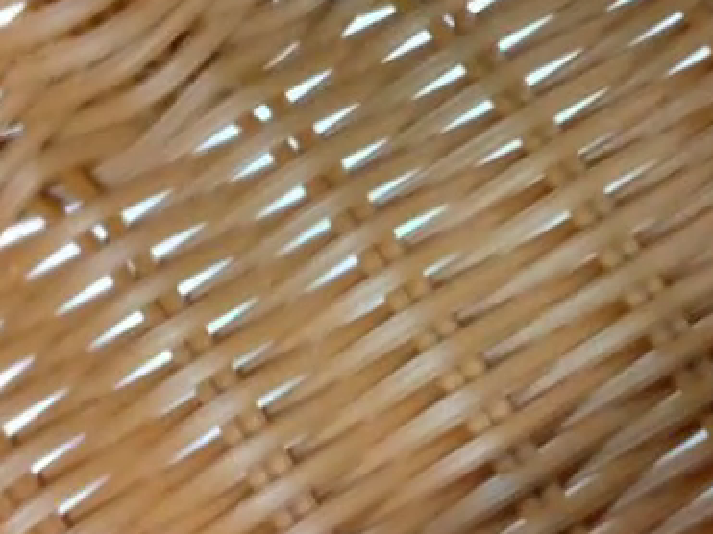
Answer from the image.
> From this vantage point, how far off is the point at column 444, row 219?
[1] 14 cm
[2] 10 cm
1
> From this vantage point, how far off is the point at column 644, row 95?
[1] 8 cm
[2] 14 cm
2
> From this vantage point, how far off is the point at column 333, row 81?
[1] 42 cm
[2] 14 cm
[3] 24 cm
2
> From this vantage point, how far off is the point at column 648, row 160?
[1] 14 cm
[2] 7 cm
1
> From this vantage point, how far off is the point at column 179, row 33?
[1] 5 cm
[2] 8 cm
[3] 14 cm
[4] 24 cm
3
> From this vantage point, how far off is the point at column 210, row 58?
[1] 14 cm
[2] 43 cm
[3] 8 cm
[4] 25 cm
1
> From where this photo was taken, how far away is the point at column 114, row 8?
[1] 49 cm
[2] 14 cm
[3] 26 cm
2
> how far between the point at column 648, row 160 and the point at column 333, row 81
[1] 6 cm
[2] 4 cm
2
